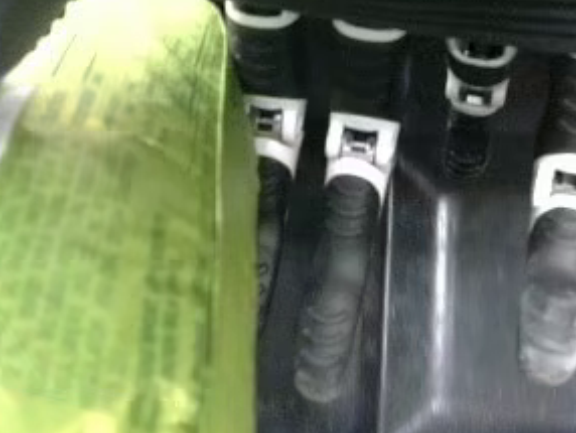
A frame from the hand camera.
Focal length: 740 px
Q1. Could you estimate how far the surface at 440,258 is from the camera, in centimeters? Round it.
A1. Approximately 42 cm.

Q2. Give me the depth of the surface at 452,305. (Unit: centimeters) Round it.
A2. Approximately 41 cm.

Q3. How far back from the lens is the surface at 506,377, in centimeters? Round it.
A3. Approximately 39 cm.

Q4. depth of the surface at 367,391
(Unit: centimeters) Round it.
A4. Approximately 40 cm.

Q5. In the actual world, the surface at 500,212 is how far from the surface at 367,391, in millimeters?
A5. Approximately 126 mm.

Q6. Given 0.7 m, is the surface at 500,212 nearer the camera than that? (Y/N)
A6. Y.

